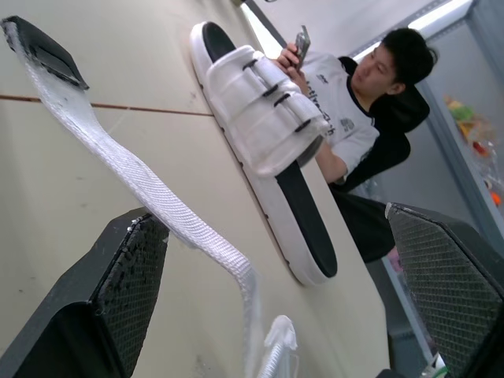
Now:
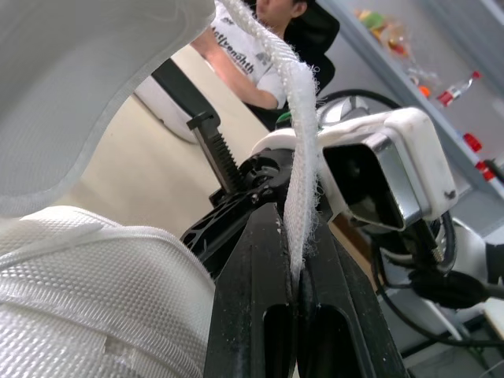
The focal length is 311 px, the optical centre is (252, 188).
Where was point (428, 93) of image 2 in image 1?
[497, 200]
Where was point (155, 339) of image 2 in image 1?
out of view
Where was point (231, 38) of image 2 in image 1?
[321, 97]
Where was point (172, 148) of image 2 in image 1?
[294, 300]
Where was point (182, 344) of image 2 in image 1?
out of view
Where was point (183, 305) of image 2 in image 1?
out of view
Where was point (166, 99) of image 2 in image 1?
[300, 242]
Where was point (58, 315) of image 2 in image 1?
out of view
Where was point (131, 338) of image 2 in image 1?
out of view
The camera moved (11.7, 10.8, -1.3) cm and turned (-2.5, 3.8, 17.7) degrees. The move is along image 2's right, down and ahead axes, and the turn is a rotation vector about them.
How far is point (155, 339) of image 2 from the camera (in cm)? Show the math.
Same point in image 1: out of view, so can't triangulate
Depth ≈ 9.0 cm
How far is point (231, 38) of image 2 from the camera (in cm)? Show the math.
Same point in image 1: (321, 97)
Lens distortion: small
With the camera's turn undone = (321, 97) rotated by (2.5, -3.8, -17.7) degrees = (268, 69)
Disparity in x = 268 − 231 = 37 px
Pixels from centre = 268 − 252 = 16 px
Depth = (focal length × move right − pixels from centre × move ahead) / disparity = (311 × 11.7 − 16 × (-1.3)) / 37 = (3638.7 − (-20.8)) / 37 = 3659.5 / 37 = 98.9 cm
